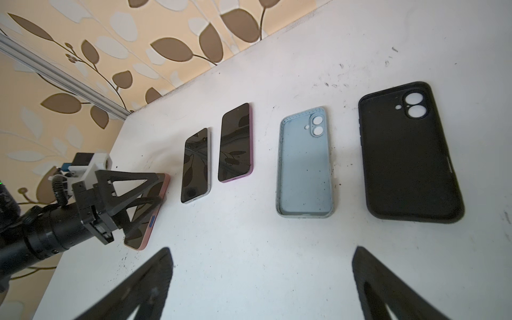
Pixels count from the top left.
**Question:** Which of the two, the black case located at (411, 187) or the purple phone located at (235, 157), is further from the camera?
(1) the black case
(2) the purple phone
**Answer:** 2

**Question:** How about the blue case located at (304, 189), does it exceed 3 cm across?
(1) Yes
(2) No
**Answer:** 1

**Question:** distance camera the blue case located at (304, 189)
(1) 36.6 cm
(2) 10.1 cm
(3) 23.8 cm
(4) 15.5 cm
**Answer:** 3

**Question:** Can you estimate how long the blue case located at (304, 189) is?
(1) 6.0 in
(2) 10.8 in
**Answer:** 1

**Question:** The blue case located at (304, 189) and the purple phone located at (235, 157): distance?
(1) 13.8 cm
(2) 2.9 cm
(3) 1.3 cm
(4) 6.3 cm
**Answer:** 1

